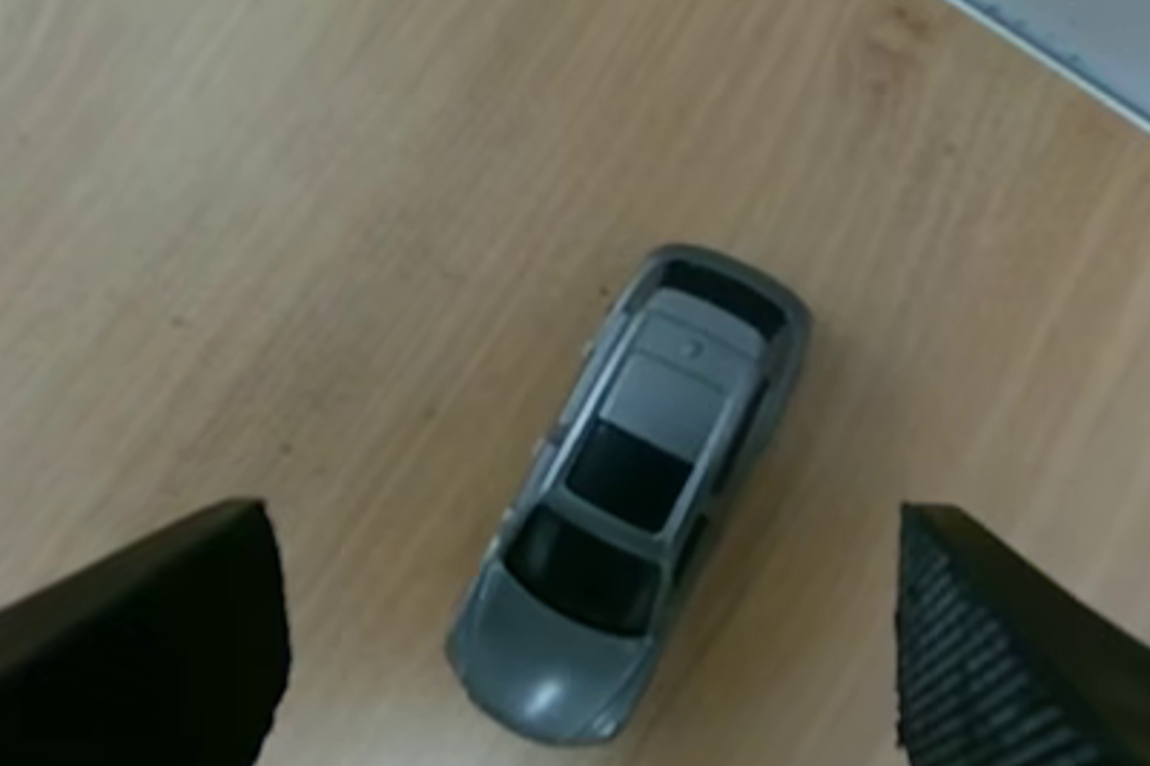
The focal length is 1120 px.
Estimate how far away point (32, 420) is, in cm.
15.6
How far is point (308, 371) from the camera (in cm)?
15.8
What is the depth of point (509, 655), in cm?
13.9
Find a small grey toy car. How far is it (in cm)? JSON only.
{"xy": [692, 362], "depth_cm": 13.9}
